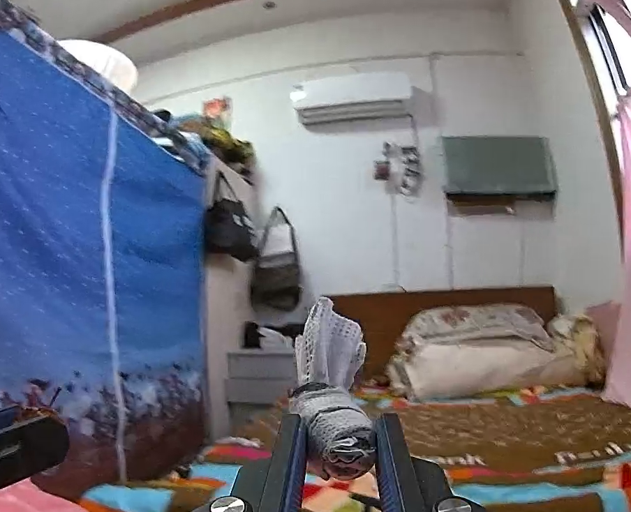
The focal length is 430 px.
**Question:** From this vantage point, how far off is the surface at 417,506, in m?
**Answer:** Roughly 0.072 meters.

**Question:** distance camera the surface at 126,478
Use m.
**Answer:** Roughly 1.188 meters.

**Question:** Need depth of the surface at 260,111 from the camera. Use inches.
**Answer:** Roughly 119.6 inches.

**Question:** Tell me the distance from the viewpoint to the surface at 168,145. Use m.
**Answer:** Roughly 1.788 meters.

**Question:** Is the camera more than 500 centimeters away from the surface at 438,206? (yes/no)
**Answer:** No.

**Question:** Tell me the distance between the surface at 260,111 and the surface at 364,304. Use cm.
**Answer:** Roughly 161.7 centimeters.

